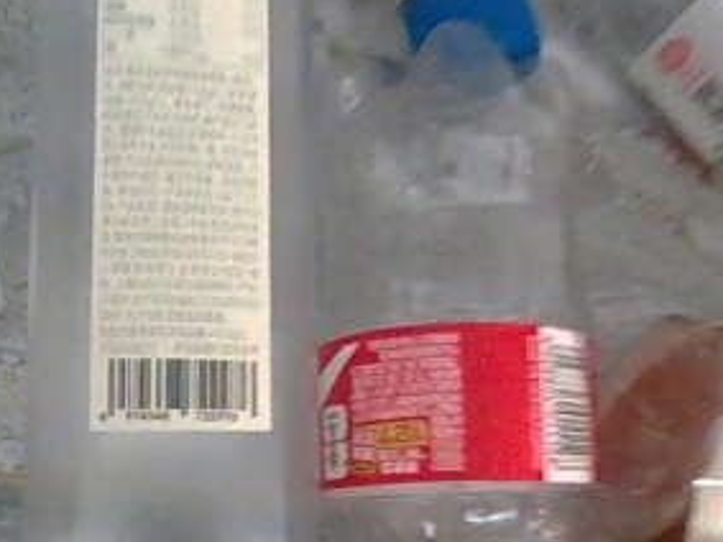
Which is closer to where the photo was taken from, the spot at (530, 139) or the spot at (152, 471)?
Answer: the spot at (152, 471)
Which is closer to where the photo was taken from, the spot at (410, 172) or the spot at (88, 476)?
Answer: the spot at (88, 476)
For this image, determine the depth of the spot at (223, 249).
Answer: ~20 cm
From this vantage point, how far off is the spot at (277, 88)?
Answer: ~21 cm
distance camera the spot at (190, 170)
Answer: ~20 cm
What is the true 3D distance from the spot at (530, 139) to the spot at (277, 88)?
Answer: ~6 cm
